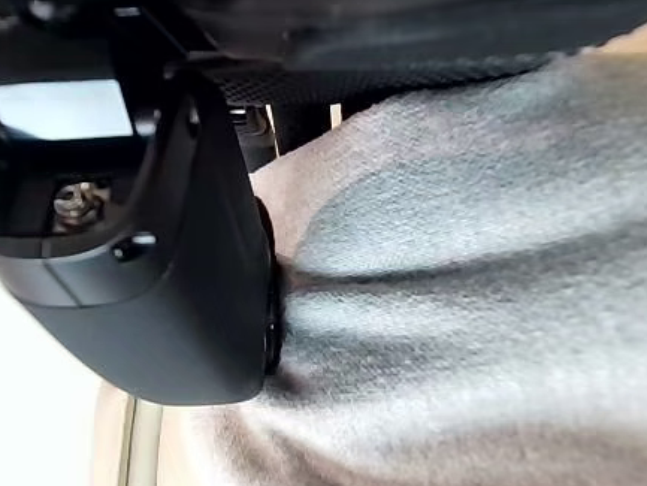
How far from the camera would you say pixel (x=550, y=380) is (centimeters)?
About 8.3 cm.
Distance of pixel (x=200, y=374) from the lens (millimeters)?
About 80 mm.
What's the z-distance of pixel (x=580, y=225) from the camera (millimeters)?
About 79 mm.
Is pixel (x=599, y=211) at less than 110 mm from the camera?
Yes.
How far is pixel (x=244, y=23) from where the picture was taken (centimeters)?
About 5.4 cm.
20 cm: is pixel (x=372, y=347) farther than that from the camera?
No.
